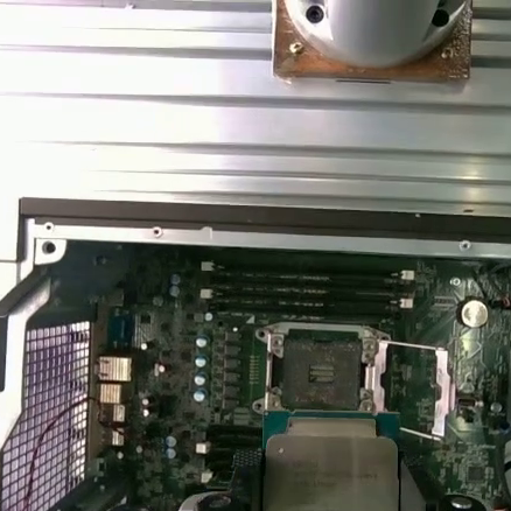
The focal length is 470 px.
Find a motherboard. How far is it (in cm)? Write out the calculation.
Pixel: (228, 337)
Opposite edges: (100, 376), (507, 390)
Size in the image = √((507 - 100)² + (390 - 376)²) = 407 px
Real size ≈ 29.8 cm
Depth = focal length · real size / size in the image = 470 · 29.8 / 407 = 34.4 cm
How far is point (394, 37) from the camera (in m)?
0.335
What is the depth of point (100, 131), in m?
0.381
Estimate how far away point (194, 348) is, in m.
0.355
